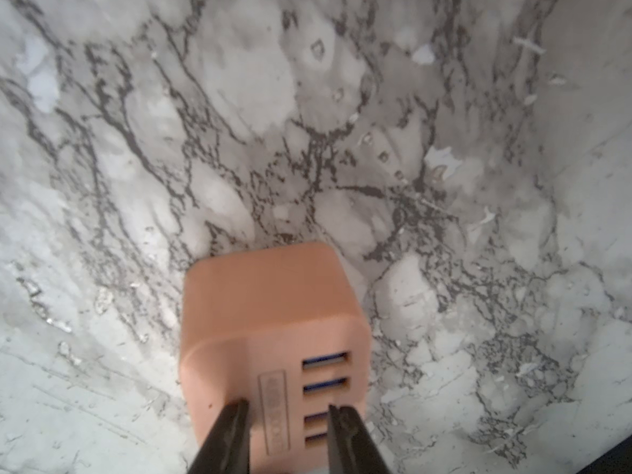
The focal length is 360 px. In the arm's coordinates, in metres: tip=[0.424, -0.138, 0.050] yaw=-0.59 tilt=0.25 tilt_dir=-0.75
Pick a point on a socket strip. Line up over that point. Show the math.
Socket strip: pixel (267, 302)
Going straight down, the gripper lands at: (282, 409)
Offset right in the picture ~ -0.002 m
Offset up in the picture ~ 0.028 m
Picture right, in the arm's axes = (cos(yaw), sin(yaw)) = (cos(-0.59), sin(-0.59)) = (0.831, -0.556)
Picture up, in the arm's axes = (-sin(yaw), cos(yaw)) = (0.556, 0.831)
Move = offset right * picture right + offset up * picture up = -0.002 * (0.831, -0.556) + 0.028 * (0.556, 0.831) = (0.014, 0.024) m
Goal = tip + move = (0.424, -0.138) + (0.014, 0.024) = (0.438, -0.114) m
Distance to move = sqrt(0.014**2 + 0.024**2) = 0.028 m
Lined up already (within 0.02 m)? 0.028 >= 0.02, so no
